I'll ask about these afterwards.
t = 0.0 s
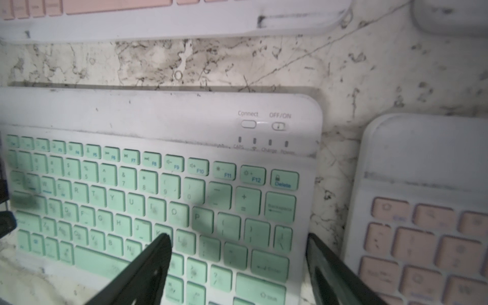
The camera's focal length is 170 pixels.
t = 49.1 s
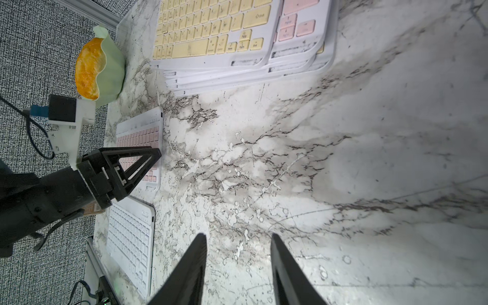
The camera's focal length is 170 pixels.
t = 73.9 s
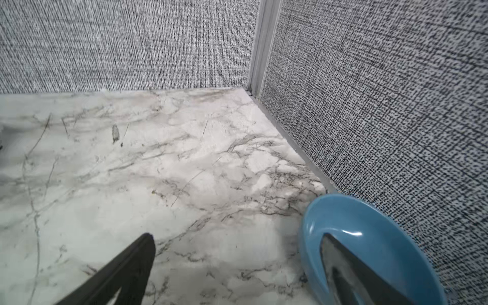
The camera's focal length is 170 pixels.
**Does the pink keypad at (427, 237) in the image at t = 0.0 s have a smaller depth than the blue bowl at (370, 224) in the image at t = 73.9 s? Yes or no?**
yes

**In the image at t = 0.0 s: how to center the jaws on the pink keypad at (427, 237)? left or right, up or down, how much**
9.1 cm right, then 1.5 cm up

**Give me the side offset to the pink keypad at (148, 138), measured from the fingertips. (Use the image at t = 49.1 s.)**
19.3 cm left

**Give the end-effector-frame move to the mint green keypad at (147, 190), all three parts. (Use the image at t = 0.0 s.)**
6.0 cm left, then 1.5 cm up, then 2.6 cm forward

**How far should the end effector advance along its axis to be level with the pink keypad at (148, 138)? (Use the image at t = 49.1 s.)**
roughly 27.0 cm

